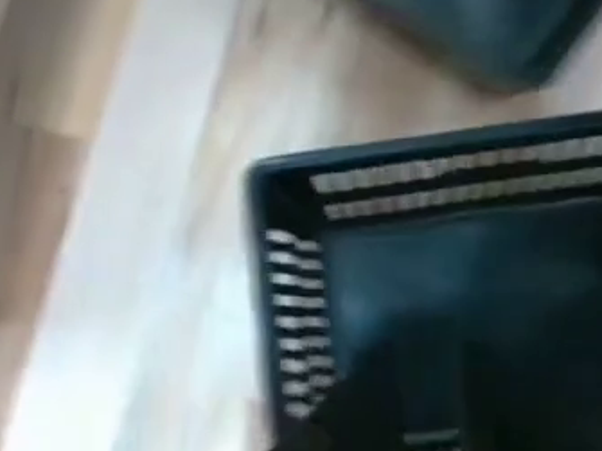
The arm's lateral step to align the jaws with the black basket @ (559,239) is 2.4 inches to the right.
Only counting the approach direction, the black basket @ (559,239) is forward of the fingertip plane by 4.5 inches.
